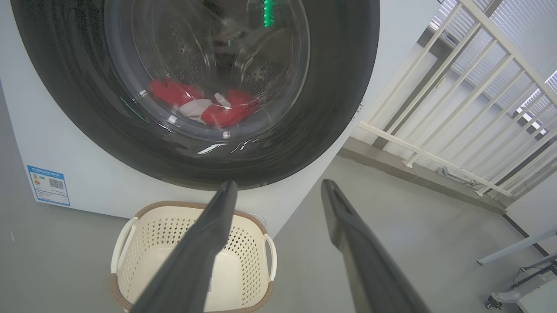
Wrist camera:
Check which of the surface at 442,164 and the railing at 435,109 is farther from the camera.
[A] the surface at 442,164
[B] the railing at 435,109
A
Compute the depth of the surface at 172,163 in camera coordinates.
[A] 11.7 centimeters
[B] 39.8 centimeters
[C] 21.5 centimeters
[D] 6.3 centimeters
B
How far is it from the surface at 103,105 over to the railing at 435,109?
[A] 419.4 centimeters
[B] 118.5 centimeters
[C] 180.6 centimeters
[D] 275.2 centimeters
C
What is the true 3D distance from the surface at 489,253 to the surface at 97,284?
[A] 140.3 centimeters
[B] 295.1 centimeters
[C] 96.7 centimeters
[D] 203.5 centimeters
D
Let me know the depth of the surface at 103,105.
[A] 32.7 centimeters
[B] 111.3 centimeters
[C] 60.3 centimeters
A
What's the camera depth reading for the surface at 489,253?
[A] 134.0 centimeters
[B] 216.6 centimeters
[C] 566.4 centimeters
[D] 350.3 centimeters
A
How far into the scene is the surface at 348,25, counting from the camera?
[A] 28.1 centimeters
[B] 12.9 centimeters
A
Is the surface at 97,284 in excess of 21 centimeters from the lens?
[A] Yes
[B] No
A
